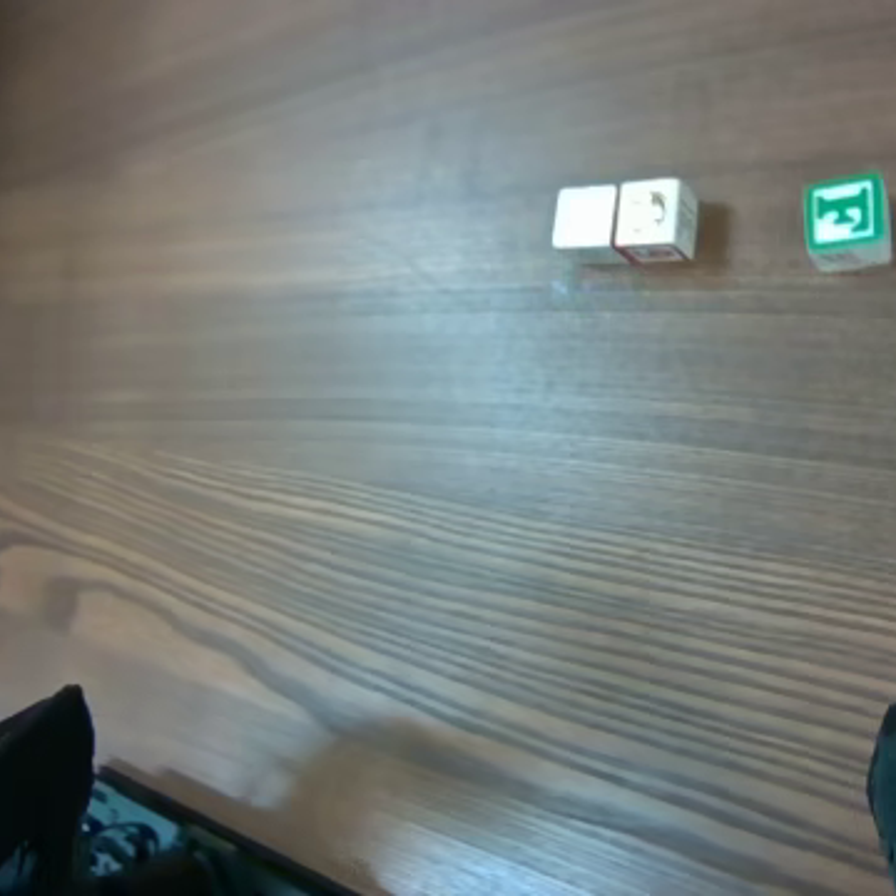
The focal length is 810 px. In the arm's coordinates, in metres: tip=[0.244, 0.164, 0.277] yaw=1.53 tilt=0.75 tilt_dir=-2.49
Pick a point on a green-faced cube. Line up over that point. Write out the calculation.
Green-faced cube: pixel (847, 202)
Spot straight below the gripper: (831, 603)
Error right in the image: about 0.017 m
Error up in the image: about 0.163 m
Image right, in the arm's axes = (cos(yaw), sin(yaw)) = (cos(1.53), sin(1.53)) = (0.041, 0.999)
Image up, in the arm's axes = (-sin(yaw), cos(yaw)) = (-0.999, 0.041)
Move = error right * image right + error up * image up = 0.017 * (0.041, 0.999) + 0.163 * (-0.999, 0.041) = (-0.162, 0.024) m
New position = tip + move = (0.244, 0.164) + (-0.162, 0.024) = (0.082, 0.188) m
Length of the move = sqrt((-0.162)^2 + 0.024^2) = 0.164 m
Lined up before the move (within 0.02 m)? 0.164 >= 0.02, so no
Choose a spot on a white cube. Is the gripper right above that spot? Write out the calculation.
White cube: pixel (658, 207)
Spot straight below the gripper: (831, 603)
Error right in the image: about -0.062 m
Error up in the image: about 0.178 m
Image right, in the arm's axes = (cos(yaw), sin(yaw)) = (cos(1.53), sin(1.53)) = (0.041, 0.999)
Image up, in the arm's axes = (-sin(yaw), cos(yaw)) = (-0.999, 0.041)
Move = error right * image right + error up * image up = -0.062 * (0.041, 0.999) + 0.178 * (-0.999, 0.041) = (-0.180, -0.055) m
New position = tip + move = (0.244, 0.164) + (-0.180, -0.055) = (0.064, 0.109) m
Length of the move = sqrt((-0.180)^2 + (-0.055)^2) = 0.188 m
Lined up (within 0.02 m)? 0.188 >= 0.02, so no
